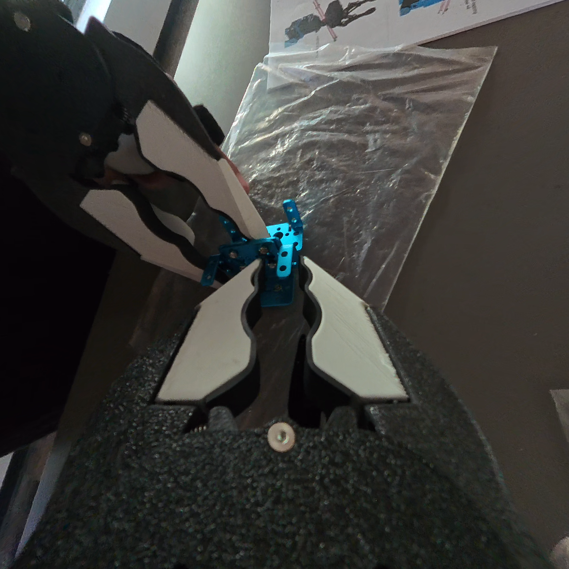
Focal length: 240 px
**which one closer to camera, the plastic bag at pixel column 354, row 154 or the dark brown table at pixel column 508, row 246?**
The dark brown table.

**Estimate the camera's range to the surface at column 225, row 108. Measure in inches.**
Approximately 8.9 in.

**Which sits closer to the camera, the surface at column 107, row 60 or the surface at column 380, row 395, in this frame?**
The surface at column 380, row 395.

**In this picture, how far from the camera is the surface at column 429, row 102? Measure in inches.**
Approximately 6.5 in.

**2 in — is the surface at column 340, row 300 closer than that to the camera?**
No.

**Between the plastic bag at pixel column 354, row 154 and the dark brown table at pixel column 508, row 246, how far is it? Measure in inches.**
Approximately 4.5 in.

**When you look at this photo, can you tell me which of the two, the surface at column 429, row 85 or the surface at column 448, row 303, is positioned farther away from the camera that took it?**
The surface at column 429, row 85.

